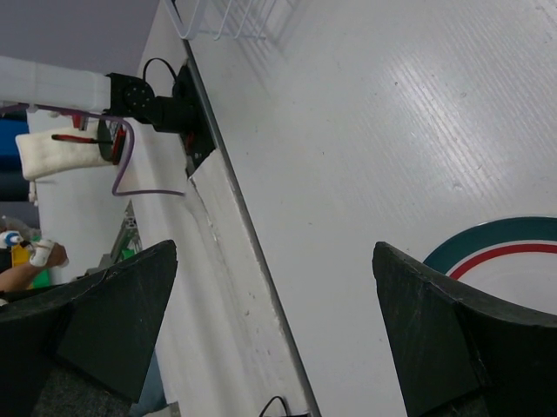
Measure the spot at pixel (439,26) to the spot at pixel (110,225), straight line. Use mm. Spell it out.
two thousand one hundred ninety-three millimetres
What's the depth to the spot at pixel (482,16) (mm)? Spell it out.
two hundred forty-seven millimetres
Depth of the spot at pixel (110,225) from the viewer (mm)? Spell it out.
two thousand eighty-eight millimetres
Camera-to-spot at pixel (208,331) range (mm)? Spell it out.
six hundred forty-one millimetres
How far does the spot at pixel (390,102) lie from the point of view of this shot (mm)? Spell it out.
three hundred ten millimetres
How far into the scene is the spot at pixel (65,276), counting from the camera (mm)? Spell it out.
two thousand ninety-nine millimetres
Depth of the spot at pixel (26,154) minus depth of the spot at pixel (439,26) (mm)? Spell it out.
one thousand six hundred one millimetres
